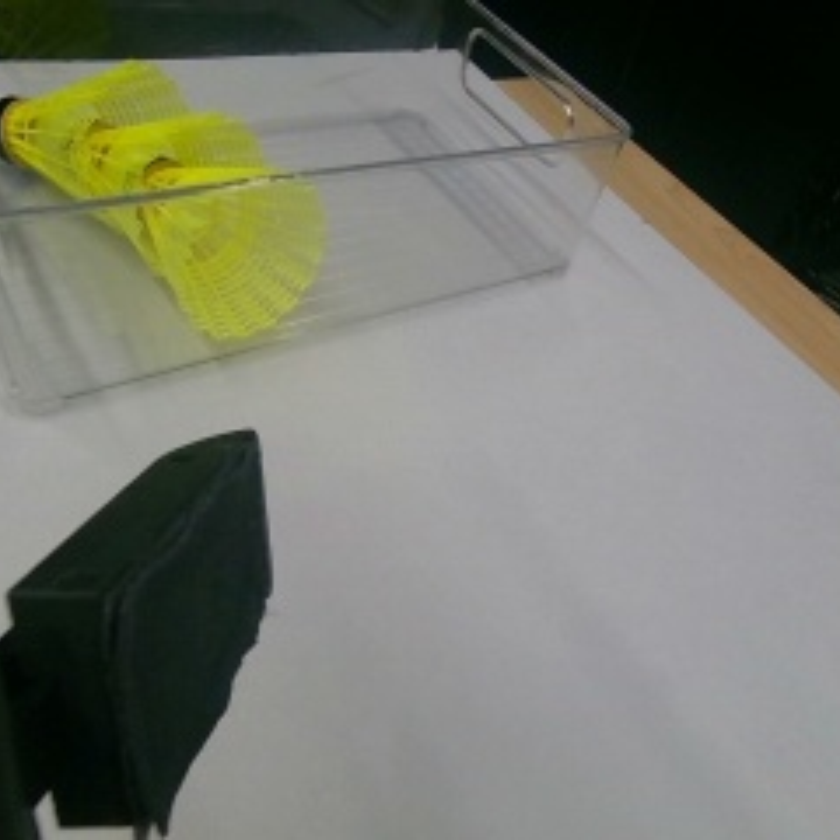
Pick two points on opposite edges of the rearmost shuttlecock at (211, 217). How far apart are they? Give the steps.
Physical size ≈ 12.1 cm
Endpoints: (65, 89), (299, 294)
Size in the image = √((299 - 65)² + (294 - 89)²) = 311 px
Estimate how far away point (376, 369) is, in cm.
30.2
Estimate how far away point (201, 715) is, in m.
0.073
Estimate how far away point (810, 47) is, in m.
1.383
